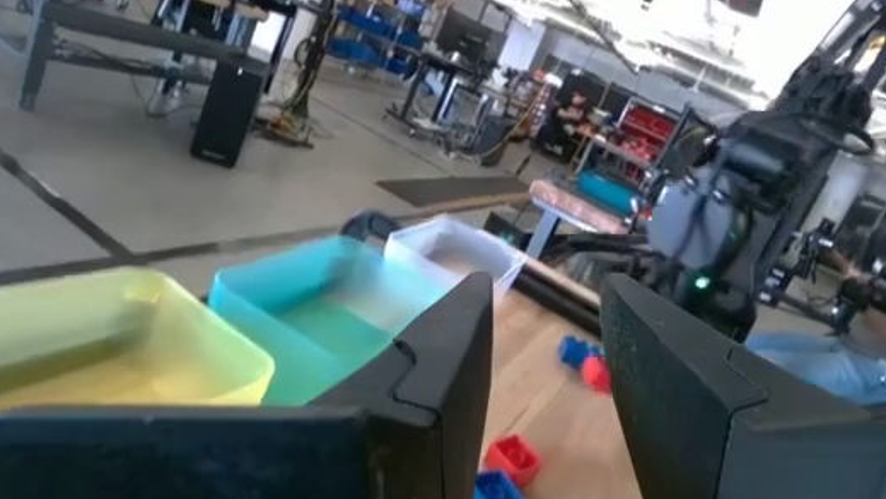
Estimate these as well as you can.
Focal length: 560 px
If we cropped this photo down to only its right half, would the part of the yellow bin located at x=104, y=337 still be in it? no
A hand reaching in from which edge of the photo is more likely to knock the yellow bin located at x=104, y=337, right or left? left
